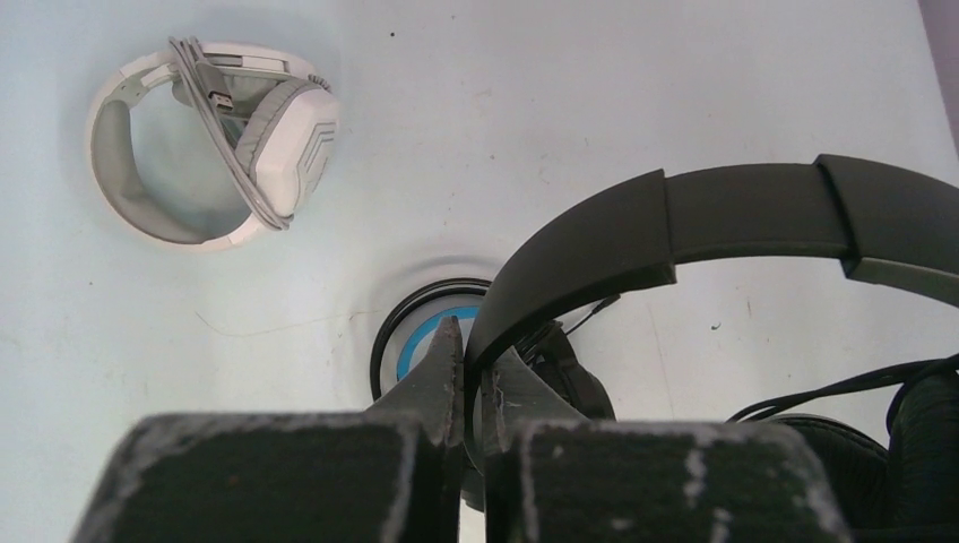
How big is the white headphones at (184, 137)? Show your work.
Physical size: about 19.1 cm
Edge pixels: (91, 114), (321, 172)
Size in pixels = sqrt((321 - 91)^2 + (172 - 114)^2) = 237 px
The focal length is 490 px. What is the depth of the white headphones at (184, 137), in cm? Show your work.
Distance = focal length * physical size / size in pixels = 490 * 19.1 / 237 = 39.5 cm
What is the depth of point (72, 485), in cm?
40.7
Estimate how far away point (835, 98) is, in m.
0.58
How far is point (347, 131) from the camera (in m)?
0.48
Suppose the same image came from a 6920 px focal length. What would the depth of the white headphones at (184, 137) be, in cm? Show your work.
Distance = focal length * physical size / size in pixels = 6920 * 19.1 / 237 = 557.7 cm
